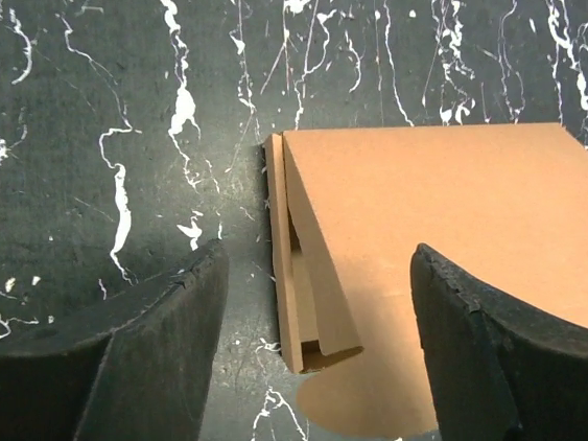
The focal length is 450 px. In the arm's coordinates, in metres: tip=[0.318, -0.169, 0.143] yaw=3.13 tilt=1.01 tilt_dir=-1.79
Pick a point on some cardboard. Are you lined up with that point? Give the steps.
Cardboard: at (497, 192)
Spot straight below the gripper: (254, 243)
Gap right in the image ≈ 0.115 m
Gap up in the image ≈ 0.027 m
Image right, in the arm's axes = (cos(yaw), sin(yaw)) = (cos(3.13), sin(3.13)) = (-1.000, 0.012)
Image up, in the arm's axes = (-sin(yaw), cos(yaw)) = (-0.012, -1.000)
Move = gap right × image right + gap up × image up = 0.115 × (-1.000, 0.012) + 0.027 × (-0.012, -1.000) = (-0.115, -0.026) m
Target = tip + move = (0.318, -0.169) + (-0.115, -0.026) = (0.203, -0.195) m
Length of the move = √((-0.115)² + (-0.026)²) = 0.118 m
Lined up (within 0.02 m)? 0.118 ≥ 0.02, so no
